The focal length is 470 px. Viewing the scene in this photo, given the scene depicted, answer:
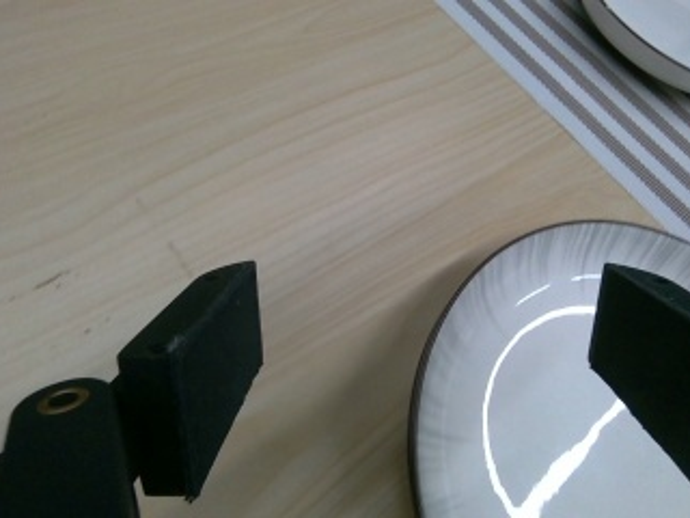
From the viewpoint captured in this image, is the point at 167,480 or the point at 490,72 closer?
the point at 167,480

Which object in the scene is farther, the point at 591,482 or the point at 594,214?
the point at 594,214

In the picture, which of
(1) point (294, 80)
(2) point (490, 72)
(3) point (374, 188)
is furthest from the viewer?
(2) point (490, 72)

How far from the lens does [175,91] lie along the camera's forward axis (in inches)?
9.40

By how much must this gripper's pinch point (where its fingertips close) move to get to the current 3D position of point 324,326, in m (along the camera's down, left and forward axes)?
(0.020, 0.028, 0.083)

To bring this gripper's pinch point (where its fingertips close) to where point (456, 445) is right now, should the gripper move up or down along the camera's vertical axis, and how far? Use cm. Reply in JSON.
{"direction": "down", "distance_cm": 5.8}

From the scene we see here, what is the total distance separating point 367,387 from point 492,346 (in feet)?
0.172

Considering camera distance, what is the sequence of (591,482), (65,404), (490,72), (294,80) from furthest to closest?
(490,72)
(294,80)
(591,482)
(65,404)

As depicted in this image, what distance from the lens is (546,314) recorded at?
19.1 centimetres

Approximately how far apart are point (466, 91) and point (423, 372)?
7.05 inches

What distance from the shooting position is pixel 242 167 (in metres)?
0.224

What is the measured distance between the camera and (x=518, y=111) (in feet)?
0.864

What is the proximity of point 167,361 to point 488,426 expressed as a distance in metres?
0.140

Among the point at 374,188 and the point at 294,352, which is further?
the point at 374,188

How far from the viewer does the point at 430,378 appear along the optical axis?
0.516 feet

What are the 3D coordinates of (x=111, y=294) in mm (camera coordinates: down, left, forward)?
(14, 91, 191)

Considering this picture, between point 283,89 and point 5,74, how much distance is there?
12.7cm

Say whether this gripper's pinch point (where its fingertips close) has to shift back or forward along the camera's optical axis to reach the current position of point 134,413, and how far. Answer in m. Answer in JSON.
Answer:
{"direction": "back", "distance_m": 0.042}

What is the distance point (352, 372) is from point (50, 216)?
139 mm

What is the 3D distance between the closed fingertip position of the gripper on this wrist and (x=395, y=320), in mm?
89

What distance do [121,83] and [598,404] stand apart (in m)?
0.262

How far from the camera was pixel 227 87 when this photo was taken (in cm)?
24.4

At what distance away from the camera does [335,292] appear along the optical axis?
202 mm

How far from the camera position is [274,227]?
21.2cm

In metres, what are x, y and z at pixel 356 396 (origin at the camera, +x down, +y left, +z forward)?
(0.054, -0.005, 0.184)

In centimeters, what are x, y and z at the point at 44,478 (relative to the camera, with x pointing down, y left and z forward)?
(2.4, 3.2, 5.3)

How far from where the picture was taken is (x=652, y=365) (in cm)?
7.8
